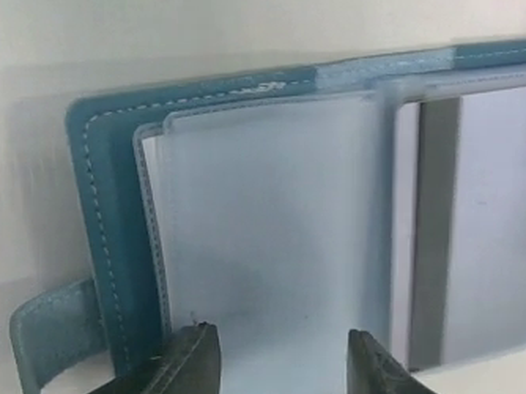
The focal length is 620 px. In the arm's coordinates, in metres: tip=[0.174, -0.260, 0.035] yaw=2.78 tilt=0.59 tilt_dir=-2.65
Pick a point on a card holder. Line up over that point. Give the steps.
Card holder: at (388, 196)
Spot straight below the gripper: (256, 305)
Gap right in the picture ≈ 0.036 m
Gap up in the picture ≈ 0.026 m
Picture right, in the arm's axes = (cos(yaw), sin(yaw)) = (cos(2.78), sin(2.78)) = (-0.935, 0.354)
Picture up, in the arm's axes = (-sin(yaw), cos(yaw)) = (-0.354, -0.935)
Move = gap right · picture right + gap up · picture up = 0.036 · (-0.935, 0.354) + 0.026 · (-0.354, -0.935) = (-0.043, -0.012) m
Target = tip + move = (0.174, -0.260) + (-0.043, -0.012) = (0.131, -0.272) m
Length of the move = √((-0.043)² + (-0.012)²) = 0.045 m
Lined up to begin with (within 0.02 m)? 0.045 ≥ 0.02, so no
